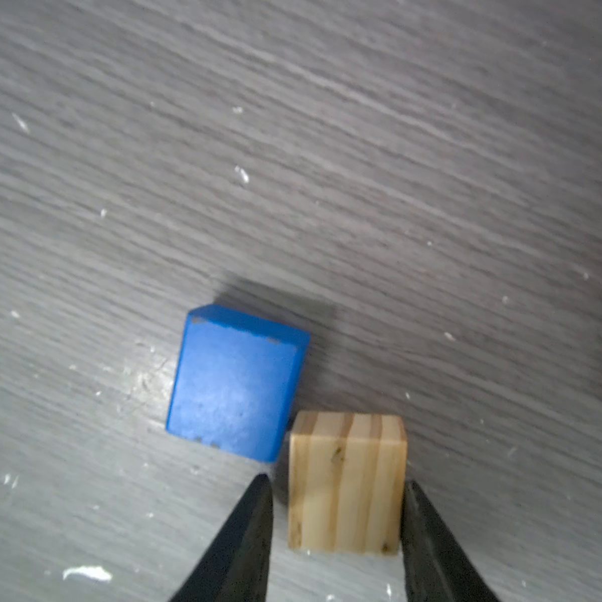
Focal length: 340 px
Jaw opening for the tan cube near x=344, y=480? 2.8 cm
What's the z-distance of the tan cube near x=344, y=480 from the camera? 8.2 cm
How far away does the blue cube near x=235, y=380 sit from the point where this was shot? 8.0 cm
